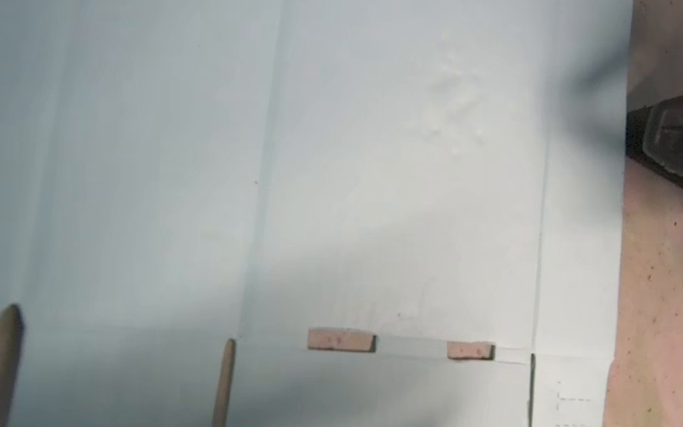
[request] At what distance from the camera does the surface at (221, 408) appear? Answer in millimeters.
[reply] From where the picture was taken, the surface at (221, 408) is about 100 millimeters away.
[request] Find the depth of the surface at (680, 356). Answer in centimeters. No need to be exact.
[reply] Looking through the camera, the surface at (680, 356) is about 18 centimeters away.
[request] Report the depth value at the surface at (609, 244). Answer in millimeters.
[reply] The range from the camera to the surface at (609, 244) is 161 millimeters.
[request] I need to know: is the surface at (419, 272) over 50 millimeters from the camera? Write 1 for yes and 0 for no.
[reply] 1
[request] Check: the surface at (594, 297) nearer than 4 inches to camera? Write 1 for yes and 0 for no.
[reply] 0
